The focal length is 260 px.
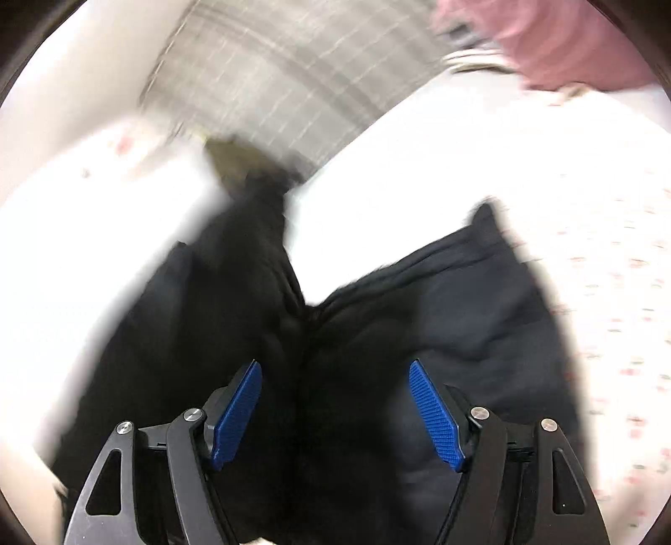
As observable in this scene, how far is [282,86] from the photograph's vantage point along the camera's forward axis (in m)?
1.77

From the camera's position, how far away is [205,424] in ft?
0.22

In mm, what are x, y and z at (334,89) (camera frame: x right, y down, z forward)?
(-11, -1835, 1781)

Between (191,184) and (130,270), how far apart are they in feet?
3.54

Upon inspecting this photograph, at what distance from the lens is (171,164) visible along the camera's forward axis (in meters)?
1.82

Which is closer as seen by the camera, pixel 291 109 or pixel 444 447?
pixel 444 447

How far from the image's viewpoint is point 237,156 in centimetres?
215.4

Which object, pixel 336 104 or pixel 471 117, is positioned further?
pixel 336 104

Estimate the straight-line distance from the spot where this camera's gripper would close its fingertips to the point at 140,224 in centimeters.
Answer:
206.4

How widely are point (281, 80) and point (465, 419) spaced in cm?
264.2

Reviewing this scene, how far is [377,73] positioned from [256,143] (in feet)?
4.54

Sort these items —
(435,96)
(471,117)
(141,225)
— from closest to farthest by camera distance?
(471,117), (435,96), (141,225)

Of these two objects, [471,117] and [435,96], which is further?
[435,96]

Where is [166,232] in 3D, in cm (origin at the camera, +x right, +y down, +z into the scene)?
(-132.0, -48.2, 165.7)

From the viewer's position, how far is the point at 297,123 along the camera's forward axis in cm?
207.5

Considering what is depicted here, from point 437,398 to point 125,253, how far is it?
77.13 inches

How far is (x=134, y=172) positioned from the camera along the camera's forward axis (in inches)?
58.37

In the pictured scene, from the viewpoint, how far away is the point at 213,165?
2118 millimetres

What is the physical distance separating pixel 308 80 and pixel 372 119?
70.0 cm

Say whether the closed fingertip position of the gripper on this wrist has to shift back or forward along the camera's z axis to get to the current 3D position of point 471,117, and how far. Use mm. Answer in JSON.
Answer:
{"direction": "forward", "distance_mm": 274}

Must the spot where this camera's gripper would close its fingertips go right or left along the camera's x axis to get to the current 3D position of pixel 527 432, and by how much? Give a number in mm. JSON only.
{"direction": "right", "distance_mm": 61}

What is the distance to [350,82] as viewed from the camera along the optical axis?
1.72 metres

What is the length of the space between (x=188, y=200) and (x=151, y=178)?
1.380 ft

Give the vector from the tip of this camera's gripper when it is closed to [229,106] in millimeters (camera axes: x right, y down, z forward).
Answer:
(-1066, -1901, 1776)

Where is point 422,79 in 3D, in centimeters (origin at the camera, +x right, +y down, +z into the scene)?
(76.7, -189.1, 159.3)

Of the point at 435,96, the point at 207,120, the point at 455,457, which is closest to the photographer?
the point at 455,457

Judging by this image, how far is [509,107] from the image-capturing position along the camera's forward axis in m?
0.31
